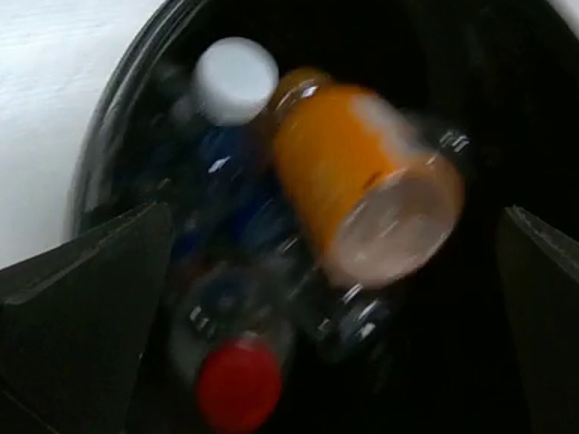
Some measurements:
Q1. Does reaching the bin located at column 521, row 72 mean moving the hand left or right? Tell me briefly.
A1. Right, no doubt.

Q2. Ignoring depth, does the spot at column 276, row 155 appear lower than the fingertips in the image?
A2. No.

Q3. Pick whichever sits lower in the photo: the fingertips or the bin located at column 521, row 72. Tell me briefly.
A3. The fingertips are lower in the photo.

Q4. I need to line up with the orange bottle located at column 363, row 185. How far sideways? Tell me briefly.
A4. From here, 1.0 cm right.

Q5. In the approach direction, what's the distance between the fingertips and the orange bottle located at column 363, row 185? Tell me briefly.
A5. About 6.0 cm.

